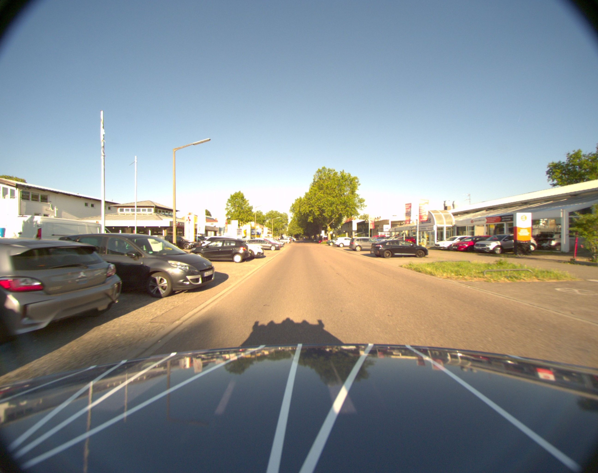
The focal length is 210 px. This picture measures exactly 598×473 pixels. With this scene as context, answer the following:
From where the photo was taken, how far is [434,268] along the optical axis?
9.60 metres

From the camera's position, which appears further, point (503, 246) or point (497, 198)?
point (497, 198)

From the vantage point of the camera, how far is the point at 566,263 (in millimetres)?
11009

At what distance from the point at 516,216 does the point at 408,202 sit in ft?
48.3

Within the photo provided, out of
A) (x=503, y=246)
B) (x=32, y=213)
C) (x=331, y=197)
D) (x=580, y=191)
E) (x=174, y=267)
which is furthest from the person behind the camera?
(x=331, y=197)

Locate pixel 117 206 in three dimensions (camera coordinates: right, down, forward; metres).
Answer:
(-29.15, -5.19, 33.49)

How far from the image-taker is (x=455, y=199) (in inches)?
1734

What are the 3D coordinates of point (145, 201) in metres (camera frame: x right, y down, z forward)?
(-26.18, -6.21, 35.42)

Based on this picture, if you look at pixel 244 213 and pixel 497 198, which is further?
pixel 244 213

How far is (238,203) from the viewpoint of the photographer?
58.2 metres

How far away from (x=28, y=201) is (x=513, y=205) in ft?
196

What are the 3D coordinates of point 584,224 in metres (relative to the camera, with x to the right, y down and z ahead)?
(14.96, -0.75, 11.06)

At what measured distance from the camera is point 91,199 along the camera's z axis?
34943 millimetres

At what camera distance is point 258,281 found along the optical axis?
851 cm

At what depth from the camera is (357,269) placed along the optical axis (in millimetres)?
9849

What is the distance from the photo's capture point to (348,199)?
45.6m

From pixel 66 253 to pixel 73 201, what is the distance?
42.9 metres

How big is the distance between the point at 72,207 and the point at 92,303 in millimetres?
43248

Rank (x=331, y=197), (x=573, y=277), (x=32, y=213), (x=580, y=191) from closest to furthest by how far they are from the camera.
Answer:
(x=573, y=277) → (x=580, y=191) → (x=32, y=213) → (x=331, y=197)

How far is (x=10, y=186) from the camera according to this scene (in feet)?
83.4

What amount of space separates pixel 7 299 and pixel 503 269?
13524 mm

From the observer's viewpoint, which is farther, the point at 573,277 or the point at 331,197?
the point at 331,197

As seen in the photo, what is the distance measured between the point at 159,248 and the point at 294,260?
10.4 m
